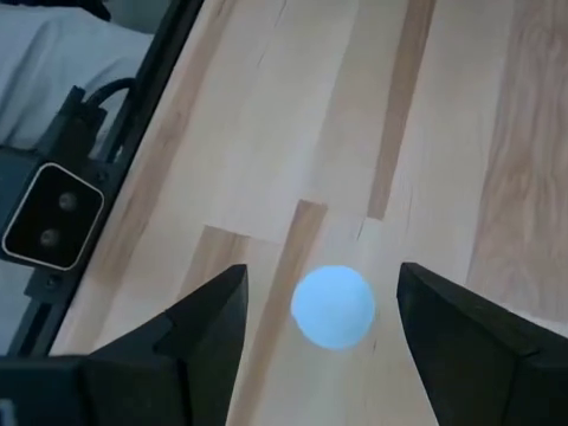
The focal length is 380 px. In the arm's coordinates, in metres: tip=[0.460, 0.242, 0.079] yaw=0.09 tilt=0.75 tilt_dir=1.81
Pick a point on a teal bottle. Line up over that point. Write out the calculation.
Teal bottle: pixel (331, 307)
Where the gripper would land: (328, 289)
Gap right in the picture ≈ 0.000 m
Gap up in the picture ≈ -0.006 m
Picture right, in the arm's axes = (cos(yaw), sin(yaw)) = (cos(0.09), sin(0.09)) = (0.996, 0.090)
Picture up, in the arm's axes = (-sin(yaw), cos(yaw)) = (-0.090, 0.996)
Move = gap right × picture right + gap up × picture up = 0.000 × (0.996, 0.090) + (-0.006) × (-0.090, 0.996) = (0.001, -0.006) m
Goal = tip + move = (0.460, 0.242) + (0.001, -0.006) = (0.461, 0.236) m
Length of the move = √(0.001² + (-0.006)²) = 0.006 m
Lined up already (within 0.02 m)? 0.006 < 0.02, so yes
